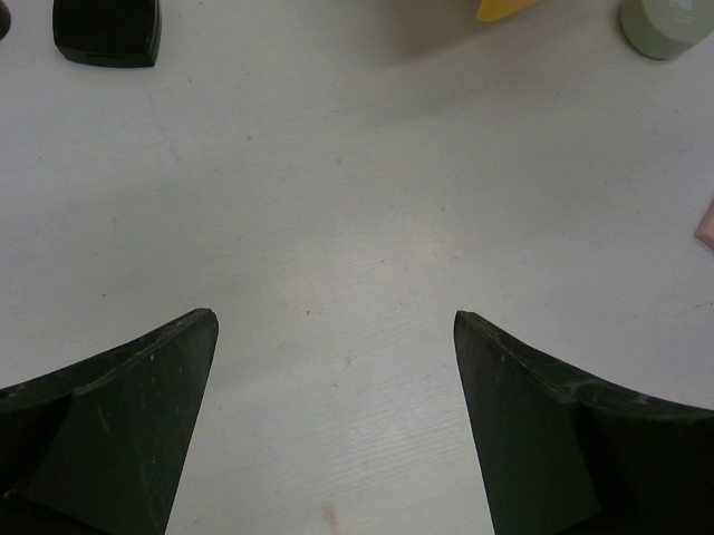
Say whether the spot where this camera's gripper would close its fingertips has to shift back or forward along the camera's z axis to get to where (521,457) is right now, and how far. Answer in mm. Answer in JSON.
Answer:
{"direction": "back", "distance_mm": 58}

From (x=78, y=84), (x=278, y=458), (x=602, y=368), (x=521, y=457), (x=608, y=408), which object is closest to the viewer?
(x=608, y=408)

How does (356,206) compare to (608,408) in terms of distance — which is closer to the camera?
(608,408)

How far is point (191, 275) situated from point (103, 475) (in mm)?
234

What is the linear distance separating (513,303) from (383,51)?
0.755 feet

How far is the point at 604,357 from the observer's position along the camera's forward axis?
345mm

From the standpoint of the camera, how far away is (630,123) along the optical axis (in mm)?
385

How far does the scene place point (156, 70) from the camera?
1.073ft

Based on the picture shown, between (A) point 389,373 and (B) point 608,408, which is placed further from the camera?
(A) point 389,373

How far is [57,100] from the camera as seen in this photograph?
1.024ft

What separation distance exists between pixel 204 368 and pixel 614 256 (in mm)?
348

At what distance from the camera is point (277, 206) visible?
324 millimetres

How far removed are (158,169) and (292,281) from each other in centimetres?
12.6

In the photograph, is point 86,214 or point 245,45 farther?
point 245,45

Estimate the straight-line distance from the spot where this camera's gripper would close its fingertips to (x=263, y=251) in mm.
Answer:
180

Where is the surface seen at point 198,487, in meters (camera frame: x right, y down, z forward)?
(-0.099, 0.142, 0.285)

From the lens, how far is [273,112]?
13.23 inches

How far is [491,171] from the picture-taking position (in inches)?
14.02

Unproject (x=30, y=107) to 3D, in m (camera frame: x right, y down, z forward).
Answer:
(-0.227, -0.117, 0.308)

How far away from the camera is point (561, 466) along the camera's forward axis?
7.5cm

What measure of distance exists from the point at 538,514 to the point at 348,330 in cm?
23.6

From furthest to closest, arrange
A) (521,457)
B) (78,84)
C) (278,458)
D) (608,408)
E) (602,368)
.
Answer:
(602,368), (78,84), (278,458), (521,457), (608,408)

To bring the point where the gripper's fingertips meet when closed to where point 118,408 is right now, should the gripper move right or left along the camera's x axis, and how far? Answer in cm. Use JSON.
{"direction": "left", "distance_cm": 4.2}

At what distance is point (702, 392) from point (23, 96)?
567 mm

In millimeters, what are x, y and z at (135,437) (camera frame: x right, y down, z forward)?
(-48, 37, 97)

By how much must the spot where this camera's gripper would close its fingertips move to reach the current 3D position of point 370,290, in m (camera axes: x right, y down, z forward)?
(0.022, -0.003, 0.175)

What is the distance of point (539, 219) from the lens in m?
0.356
